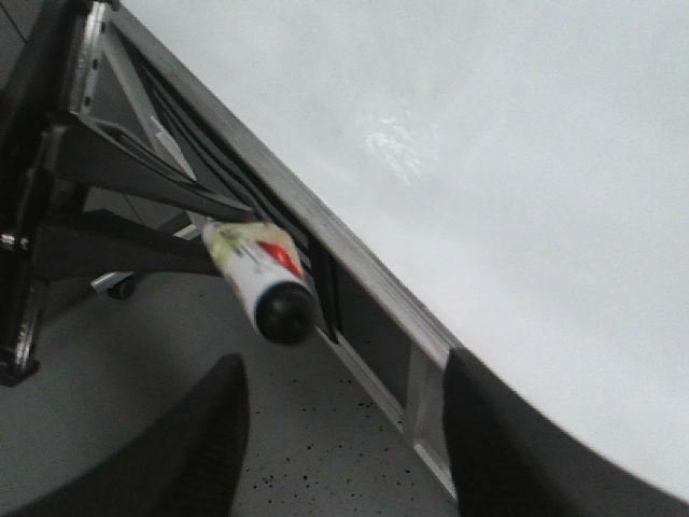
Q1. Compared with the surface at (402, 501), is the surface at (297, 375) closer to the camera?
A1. No

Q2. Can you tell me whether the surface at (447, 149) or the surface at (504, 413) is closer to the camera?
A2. surface at (504, 413)

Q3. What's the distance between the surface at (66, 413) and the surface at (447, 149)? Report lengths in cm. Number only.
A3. 121.0

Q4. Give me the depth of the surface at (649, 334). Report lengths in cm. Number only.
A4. 23.3

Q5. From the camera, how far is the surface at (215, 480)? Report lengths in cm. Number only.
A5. 8.8

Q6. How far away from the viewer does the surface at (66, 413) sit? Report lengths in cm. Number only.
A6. 119.3

